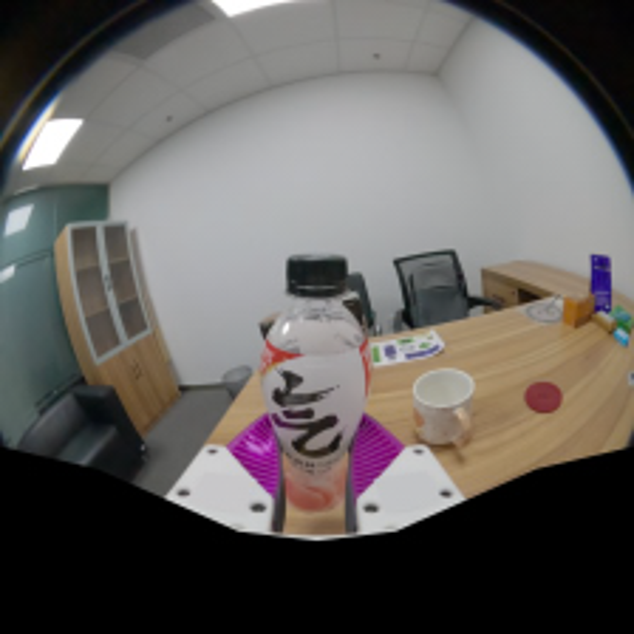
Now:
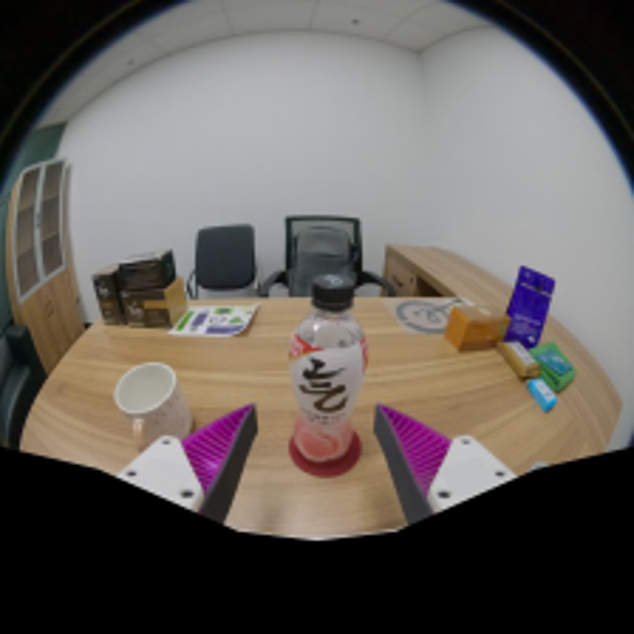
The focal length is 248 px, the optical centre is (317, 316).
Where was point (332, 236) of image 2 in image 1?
[441, 269]
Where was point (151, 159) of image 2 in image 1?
[237, 221]
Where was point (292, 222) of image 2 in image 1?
[400, 263]
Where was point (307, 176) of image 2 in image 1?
[395, 220]
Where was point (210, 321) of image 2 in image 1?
[401, 350]
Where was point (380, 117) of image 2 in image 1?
[437, 150]
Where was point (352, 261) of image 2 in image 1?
[461, 289]
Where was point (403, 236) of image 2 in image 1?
[487, 257]
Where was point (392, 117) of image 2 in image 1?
[446, 147]
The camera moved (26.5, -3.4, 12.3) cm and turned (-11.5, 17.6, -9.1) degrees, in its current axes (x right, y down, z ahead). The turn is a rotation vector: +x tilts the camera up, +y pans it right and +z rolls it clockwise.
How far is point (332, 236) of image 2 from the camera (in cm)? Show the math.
Match in image 1: (441, 269)
Lens distortion: too large to triangulate
Estimated depth ≈ 119.9 cm
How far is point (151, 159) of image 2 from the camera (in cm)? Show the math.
Match in image 1: (237, 221)
Lens distortion: too large to triangulate
Estimated depth ≈ 118.7 cm
